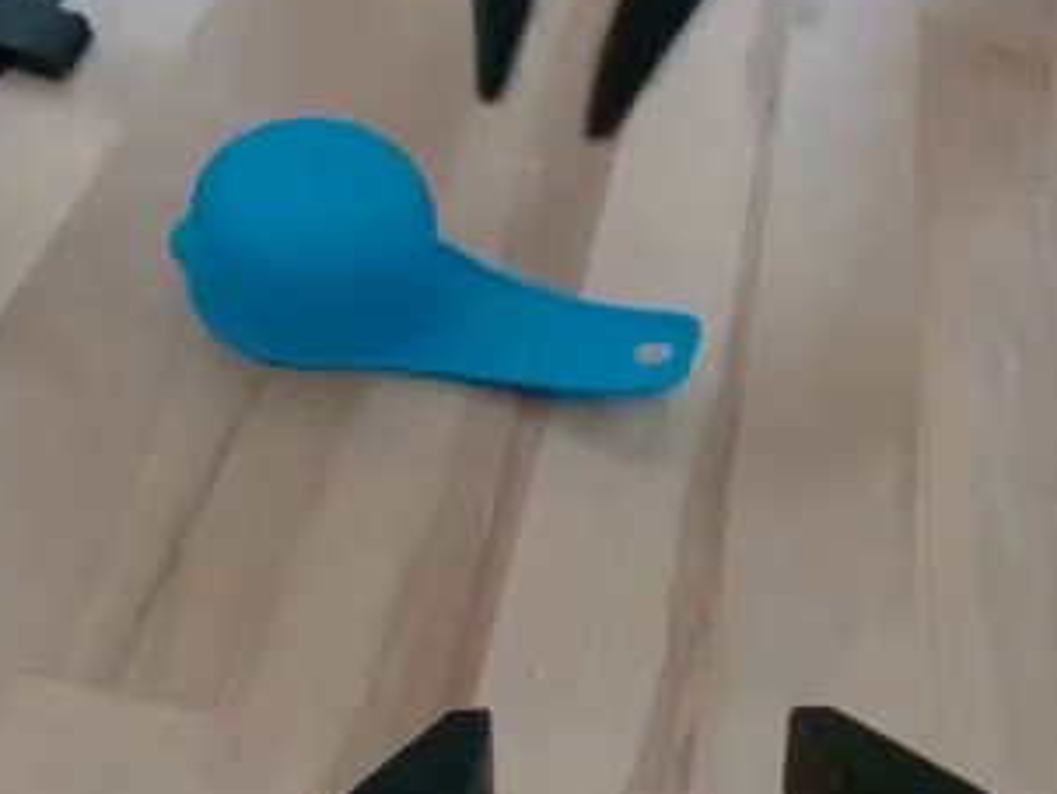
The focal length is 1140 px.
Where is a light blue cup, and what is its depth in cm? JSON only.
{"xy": [330, 288], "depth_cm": 26.6}
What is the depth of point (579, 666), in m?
0.241
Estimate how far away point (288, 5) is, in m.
0.364
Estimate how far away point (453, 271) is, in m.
0.291
